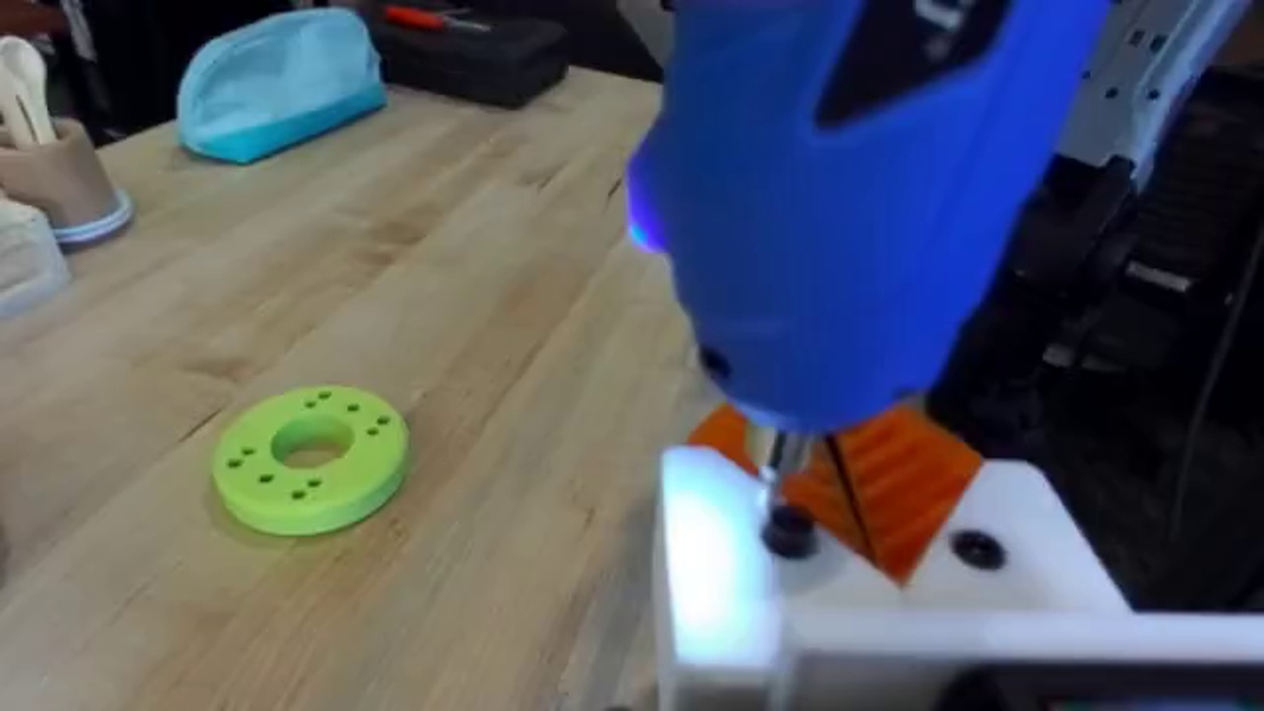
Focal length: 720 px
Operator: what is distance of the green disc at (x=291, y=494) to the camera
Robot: about 32.5 cm
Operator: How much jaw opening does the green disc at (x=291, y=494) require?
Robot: about 8.6 cm
